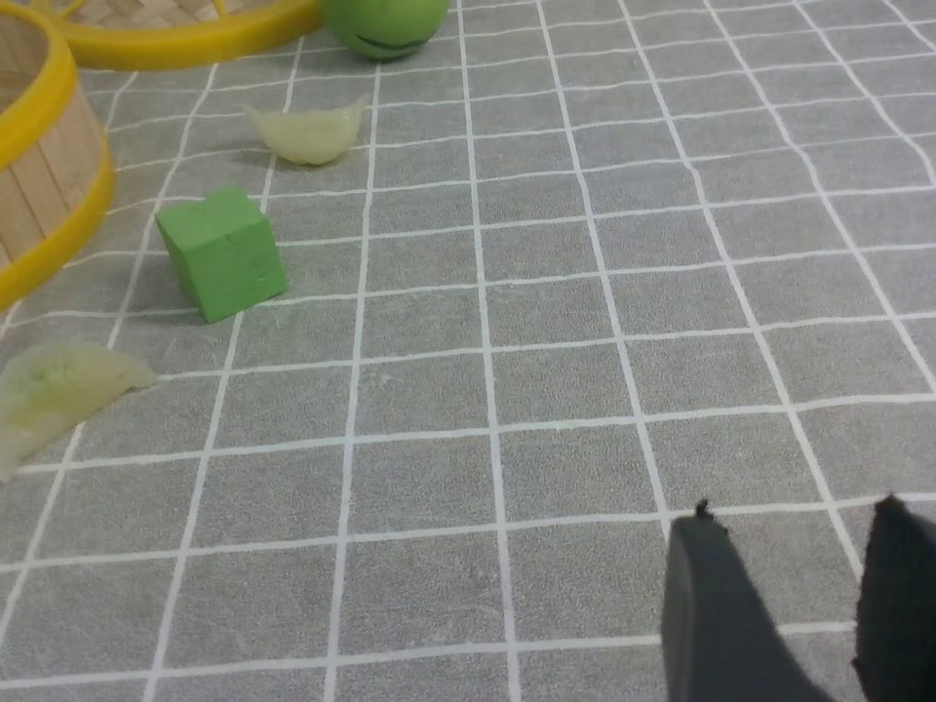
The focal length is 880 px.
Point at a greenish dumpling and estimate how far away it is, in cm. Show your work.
Position in the image: (47, 394)
Edge pixels: (25, 351), (74, 426)
Apparent size = sqrt((74 - 25)**2 + (426 - 351)**2) = 90 px
Physical size ~ 3.1 cm
Depth = focal length * physical size / apparent size = 880 * 3.1 / 90 = 30.3 cm
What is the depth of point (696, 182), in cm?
39.9
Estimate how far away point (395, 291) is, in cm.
36.2
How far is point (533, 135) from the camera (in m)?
0.446
